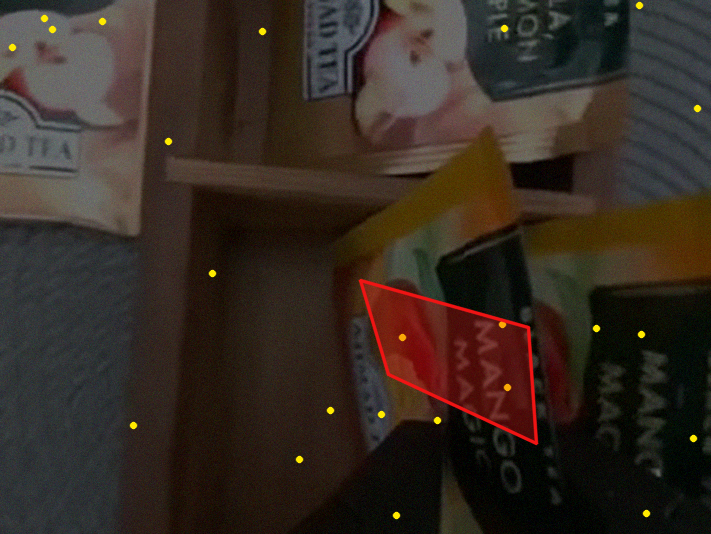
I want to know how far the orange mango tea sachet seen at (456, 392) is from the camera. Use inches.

3.8 inches.

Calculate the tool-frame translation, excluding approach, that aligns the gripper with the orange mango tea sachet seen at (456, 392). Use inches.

0.2 inches left, 0.5 inches up.

